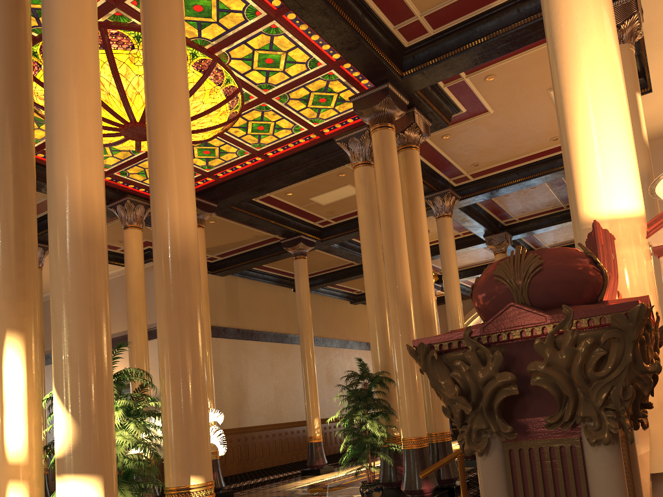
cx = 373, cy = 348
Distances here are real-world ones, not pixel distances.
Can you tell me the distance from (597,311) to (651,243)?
2067mm

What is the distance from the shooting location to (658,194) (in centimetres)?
210

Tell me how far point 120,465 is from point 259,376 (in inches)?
533

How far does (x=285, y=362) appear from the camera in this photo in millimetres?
19065

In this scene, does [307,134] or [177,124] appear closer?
[177,124]

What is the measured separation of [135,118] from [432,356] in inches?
314

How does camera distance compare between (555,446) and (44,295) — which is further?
(44,295)

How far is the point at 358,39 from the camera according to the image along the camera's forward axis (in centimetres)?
695

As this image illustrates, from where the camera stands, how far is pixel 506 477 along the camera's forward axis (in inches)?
45.9

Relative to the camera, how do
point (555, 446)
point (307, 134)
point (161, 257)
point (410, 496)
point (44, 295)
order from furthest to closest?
point (44, 295)
point (307, 134)
point (410, 496)
point (161, 257)
point (555, 446)

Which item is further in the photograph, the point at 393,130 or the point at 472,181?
the point at 472,181

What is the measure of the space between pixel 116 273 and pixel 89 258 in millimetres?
14240

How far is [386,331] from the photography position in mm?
8924

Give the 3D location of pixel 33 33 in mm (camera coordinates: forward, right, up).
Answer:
(6653, -4100, 3722)

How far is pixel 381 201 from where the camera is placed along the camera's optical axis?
8011mm

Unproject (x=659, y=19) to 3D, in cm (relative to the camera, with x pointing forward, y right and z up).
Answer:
(788, 391, 461)

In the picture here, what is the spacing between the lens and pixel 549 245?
18721 millimetres

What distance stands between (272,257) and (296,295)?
2.18 m

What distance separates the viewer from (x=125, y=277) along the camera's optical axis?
10.7m

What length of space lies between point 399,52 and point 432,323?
12.5ft

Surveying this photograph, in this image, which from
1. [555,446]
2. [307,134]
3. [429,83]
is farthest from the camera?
[307,134]

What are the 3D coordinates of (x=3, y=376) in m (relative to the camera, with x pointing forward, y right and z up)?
(3.94, -2.60, -0.20)

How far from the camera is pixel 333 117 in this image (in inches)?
364
